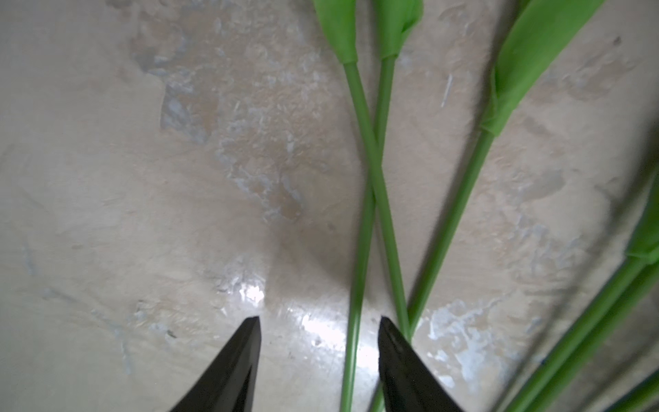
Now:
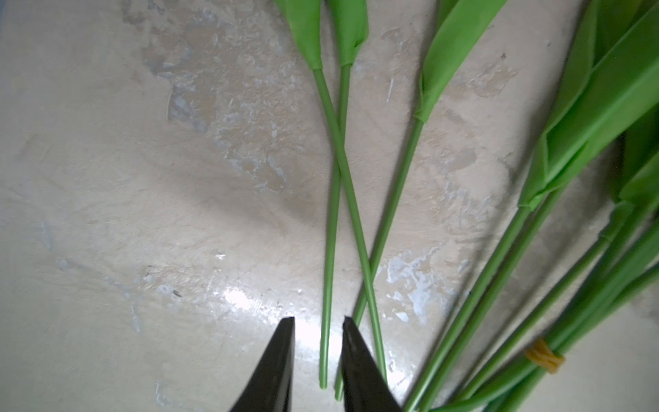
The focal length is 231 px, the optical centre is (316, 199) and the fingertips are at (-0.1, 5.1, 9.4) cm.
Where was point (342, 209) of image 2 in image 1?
[374, 244]
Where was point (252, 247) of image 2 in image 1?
[260, 286]
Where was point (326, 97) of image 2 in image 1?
[360, 100]
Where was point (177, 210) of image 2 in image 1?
[172, 238]
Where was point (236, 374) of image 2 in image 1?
out of view
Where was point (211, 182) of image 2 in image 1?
[212, 206]
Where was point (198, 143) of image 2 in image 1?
[196, 157]
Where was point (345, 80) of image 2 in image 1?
[387, 76]
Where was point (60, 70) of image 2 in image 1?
[37, 67]
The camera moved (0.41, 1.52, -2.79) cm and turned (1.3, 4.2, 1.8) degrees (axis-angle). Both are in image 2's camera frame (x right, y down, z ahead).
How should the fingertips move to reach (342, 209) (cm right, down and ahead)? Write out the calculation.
Match in image 1: (374, 244)
Lens distortion: small
With the camera's turn undone = (374, 244) rotated by (-1.3, -4.2, -1.8) degrees = (358, 247)
Disparity in y = 247 − 209 = 38 px
Pixels from centre = 247 − 199 = 48 px
Depth = (focal length × move down − pixels from centre × move ahead) / disparity = (231 × 1.52 − 48 × (-2.79)) / 38 = (351.12 − (-133.92)) / 38 = 485.04 / 38 = 12.8 cm
Right of the camera = (x − centre x) × depth / focal length = (342 − 316) × 12.8 / 231 = 1.4 cm
Down from the camera = (y − centre y) × depth / focal length = (209 − 199) × 12.8 / 231 = 0.6 cm
From the fingertips = (right, down, depth) − fingertips = (1.4, 0.6, 12.8) − (-0.1, 5.1, 9.4) = (1.5, -4.5, 3.4) cm
Between the fingers? no
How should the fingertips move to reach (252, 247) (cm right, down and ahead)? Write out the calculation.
Match in image 1: (260, 286)
Lens distortion: small
With the camera's turn undone = (260, 286) rotated by (-1.3, -4.2, -1.8) degrees = (244, 296)
Disparity in y = 296 − 247 = 49 px
Pixels from centre = 296 − 199 = 97 px
Depth = (focal length × move down − pixels from centre × move ahead) / disparity = (231 × 1.52 − 97 × (-2.79)) / 49 = (351.12 − (-270.63)) / 49 = 621.75 / 49 = 12.7 cm
Right of the camera = (x − centre x) × depth / focal length = (252 − 316) × 12.7 / 231 = -3.5 cm
Down from the camera = (y − centre y) × depth / focal length = (247 − 199) × 12.7 / 231 = 2.6 cm
From the fingertips = (right, down, depth) − fingertips = (-3.5, 2.6, 12.7) − (-0.1, 5.1, 9.4) = (-3.4, -2.5, 3.3) cm
Between the fingers? no
